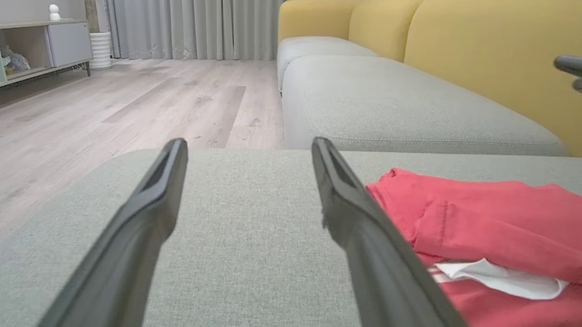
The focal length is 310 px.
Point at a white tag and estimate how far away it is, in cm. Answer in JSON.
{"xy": [523, 285], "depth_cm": 21.1}
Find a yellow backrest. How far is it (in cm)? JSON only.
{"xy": [489, 33], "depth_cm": 94.5}
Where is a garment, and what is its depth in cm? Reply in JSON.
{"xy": [540, 231], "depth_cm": 23.6}
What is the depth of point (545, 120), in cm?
72.3
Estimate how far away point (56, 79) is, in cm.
275.4
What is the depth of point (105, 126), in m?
1.622
